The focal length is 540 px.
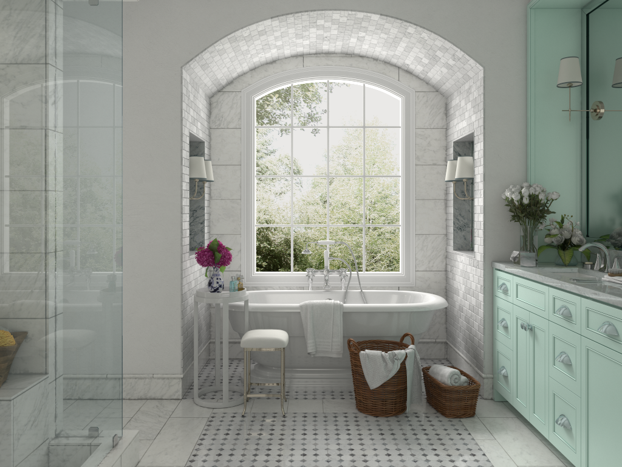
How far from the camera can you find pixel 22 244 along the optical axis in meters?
2.13

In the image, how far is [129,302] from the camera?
4457mm

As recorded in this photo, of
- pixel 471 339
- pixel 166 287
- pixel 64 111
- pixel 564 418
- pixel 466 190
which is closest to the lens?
pixel 64 111

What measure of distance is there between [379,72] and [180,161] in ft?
7.91

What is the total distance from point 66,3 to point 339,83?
858cm

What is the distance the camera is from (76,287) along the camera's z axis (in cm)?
262

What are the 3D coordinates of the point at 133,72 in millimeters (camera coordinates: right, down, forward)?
(-1471, -1148, 4457)

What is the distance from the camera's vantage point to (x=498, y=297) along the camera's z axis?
431cm

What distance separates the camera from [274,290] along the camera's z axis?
5393 mm

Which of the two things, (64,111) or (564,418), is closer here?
(64,111)

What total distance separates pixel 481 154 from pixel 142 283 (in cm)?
302

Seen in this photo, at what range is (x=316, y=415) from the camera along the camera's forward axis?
4.10m

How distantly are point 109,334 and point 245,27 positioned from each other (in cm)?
270

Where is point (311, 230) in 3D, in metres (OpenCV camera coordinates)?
(0.02, 0.40, 10.77)

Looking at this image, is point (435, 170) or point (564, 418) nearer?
point (564, 418)

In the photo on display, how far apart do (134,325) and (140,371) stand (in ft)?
1.25

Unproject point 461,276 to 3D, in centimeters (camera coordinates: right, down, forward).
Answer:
(143, 63, 512)

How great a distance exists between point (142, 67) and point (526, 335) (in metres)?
3.62

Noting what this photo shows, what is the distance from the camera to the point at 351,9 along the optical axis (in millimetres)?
4457

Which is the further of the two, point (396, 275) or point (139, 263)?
point (396, 275)

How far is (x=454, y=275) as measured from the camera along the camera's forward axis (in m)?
5.34

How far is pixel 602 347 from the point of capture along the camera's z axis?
2778mm

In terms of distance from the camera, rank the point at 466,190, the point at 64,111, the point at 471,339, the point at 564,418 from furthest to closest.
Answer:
the point at 466,190 > the point at 471,339 > the point at 564,418 > the point at 64,111
